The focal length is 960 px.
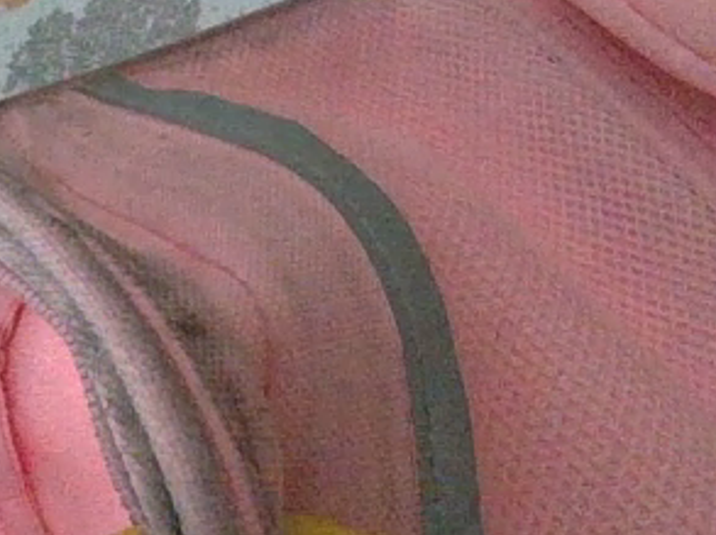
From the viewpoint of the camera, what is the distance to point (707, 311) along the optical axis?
0.180 meters

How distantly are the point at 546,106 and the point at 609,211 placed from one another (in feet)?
0.085

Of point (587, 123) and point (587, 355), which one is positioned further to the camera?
point (587, 123)

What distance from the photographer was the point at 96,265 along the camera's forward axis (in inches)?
3.18

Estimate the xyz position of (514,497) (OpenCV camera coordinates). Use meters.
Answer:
(0.024, 0.036, 0.156)

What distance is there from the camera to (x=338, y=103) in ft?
0.639

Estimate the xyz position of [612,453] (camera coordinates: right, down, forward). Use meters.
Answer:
(0.041, 0.030, 0.164)

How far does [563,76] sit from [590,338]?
59mm

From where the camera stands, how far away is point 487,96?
7.89 inches

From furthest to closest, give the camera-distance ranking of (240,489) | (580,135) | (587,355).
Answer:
(580,135) → (587,355) → (240,489)

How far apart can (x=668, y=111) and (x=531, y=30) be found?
0.033m

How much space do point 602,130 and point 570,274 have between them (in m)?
0.033

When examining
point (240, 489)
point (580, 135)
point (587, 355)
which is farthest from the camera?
point (580, 135)

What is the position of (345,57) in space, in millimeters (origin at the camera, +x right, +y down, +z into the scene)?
(-3, -45, 202)

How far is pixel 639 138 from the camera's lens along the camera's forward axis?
0.195 meters

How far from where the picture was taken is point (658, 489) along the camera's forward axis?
0.162 meters

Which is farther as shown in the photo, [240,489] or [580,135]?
[580,135]

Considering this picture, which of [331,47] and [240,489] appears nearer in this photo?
[240,489]

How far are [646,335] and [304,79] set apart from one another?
8.2cm

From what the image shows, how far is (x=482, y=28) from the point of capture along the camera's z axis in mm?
210

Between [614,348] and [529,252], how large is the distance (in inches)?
0.90

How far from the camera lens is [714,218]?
0.616 ft

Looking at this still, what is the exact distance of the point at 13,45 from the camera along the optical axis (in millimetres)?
533
